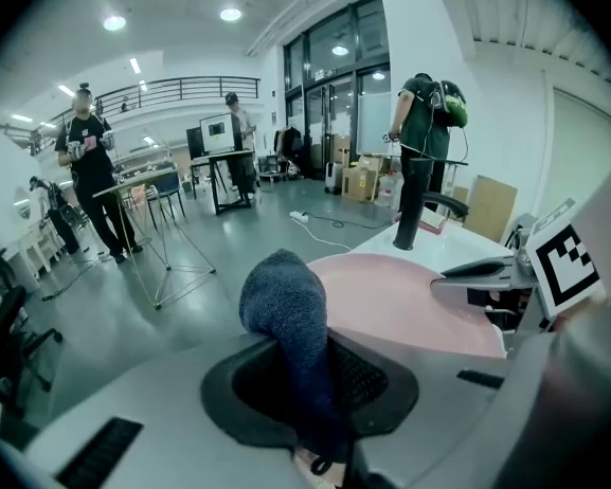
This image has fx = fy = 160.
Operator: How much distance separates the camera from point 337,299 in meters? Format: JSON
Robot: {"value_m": 0.19}
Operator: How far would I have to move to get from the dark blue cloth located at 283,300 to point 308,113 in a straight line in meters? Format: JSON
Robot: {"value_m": 4.85}
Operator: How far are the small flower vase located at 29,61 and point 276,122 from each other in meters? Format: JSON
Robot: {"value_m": null}
